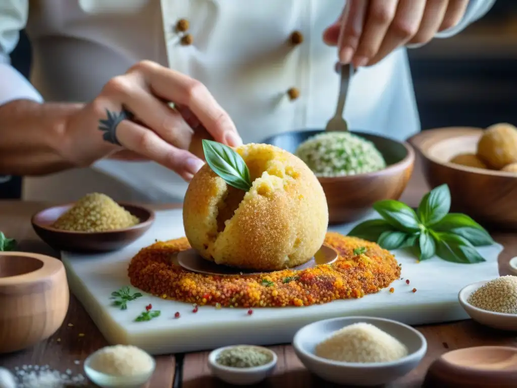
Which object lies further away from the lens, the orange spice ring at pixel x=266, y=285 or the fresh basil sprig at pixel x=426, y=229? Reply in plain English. My answer is the fresh basil sprig.
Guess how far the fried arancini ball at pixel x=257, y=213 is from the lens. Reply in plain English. 27.4 inches, roughly.
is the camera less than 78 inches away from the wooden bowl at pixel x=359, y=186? yep
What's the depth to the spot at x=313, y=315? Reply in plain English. It's roughly 25.8 inches from the lens.
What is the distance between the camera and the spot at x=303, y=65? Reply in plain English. The spot at x=303, y=65 sits about 41.8 inches away.
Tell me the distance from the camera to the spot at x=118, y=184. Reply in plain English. 43.1 inches or so.
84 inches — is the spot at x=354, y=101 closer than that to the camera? yep
